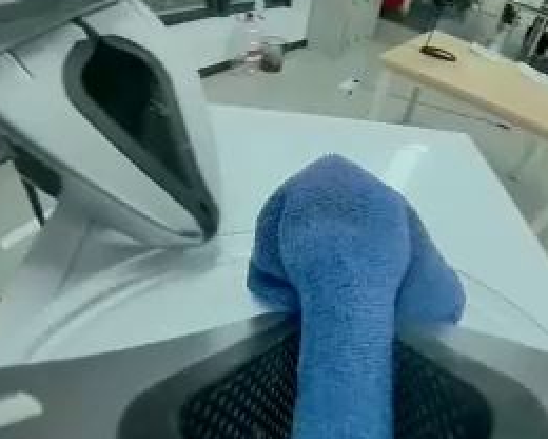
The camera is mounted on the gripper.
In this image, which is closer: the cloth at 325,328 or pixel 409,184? That would be the cloth at 325,328.
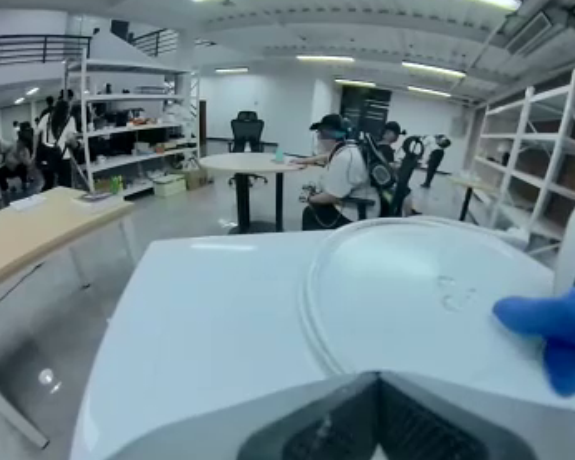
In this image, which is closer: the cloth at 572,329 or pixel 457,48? That would be the cloth at 572,329.
